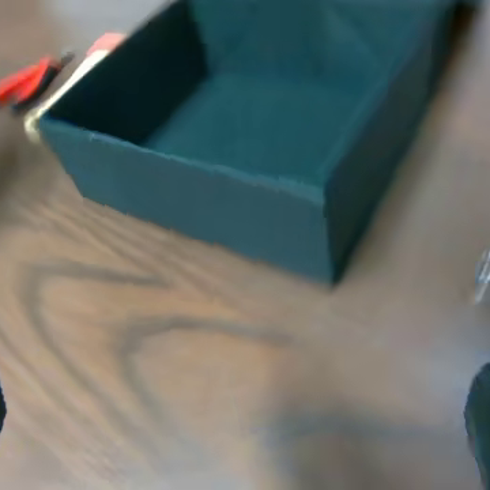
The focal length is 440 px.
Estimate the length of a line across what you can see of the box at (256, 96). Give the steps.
Real size ≈ 21.2 cm
Opposite edges: (117, 48), (405, 149)
Apparent size = √((405 − 117)² + (149 − 48)²) = 305 px
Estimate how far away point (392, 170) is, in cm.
28.5
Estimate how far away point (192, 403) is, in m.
0.226
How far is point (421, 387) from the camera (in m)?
0.204
